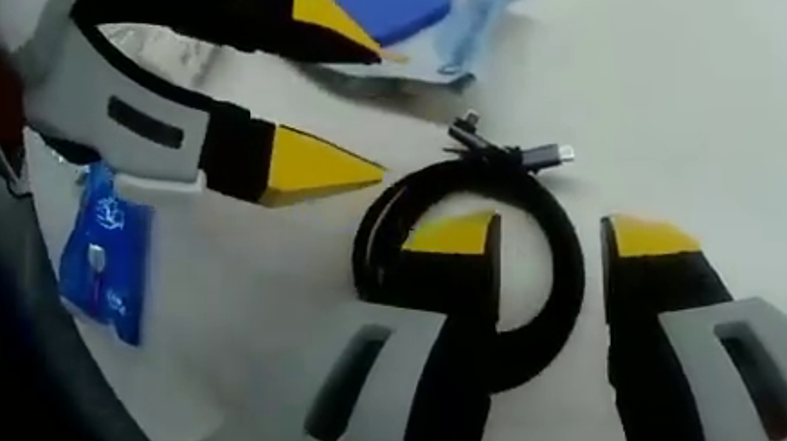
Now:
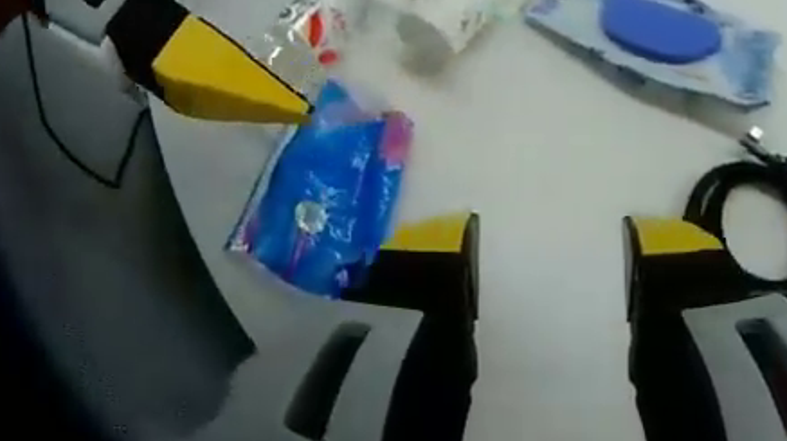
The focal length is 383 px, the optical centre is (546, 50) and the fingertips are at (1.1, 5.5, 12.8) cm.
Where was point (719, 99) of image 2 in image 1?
[419, 82]
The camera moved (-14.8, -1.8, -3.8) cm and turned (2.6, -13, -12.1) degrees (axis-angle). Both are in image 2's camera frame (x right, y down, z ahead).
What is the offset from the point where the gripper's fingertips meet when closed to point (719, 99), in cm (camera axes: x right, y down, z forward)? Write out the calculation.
Match in image 1: (419, 82)
Lens distortion: too large to triangulate
Depth by eye ≈ 24.4 cm
Right of the camera ≈ 12.0 cm
Down from the camera ≈ 3.4 cm
Offset = (right, down, depth) − fingertips = (12.0, 3.4, 24.4) − (1.1, 5.5, 12.8) = (10.9, -2.1, 11.6) cm
If I closed now, would that point be between the fingertips? no
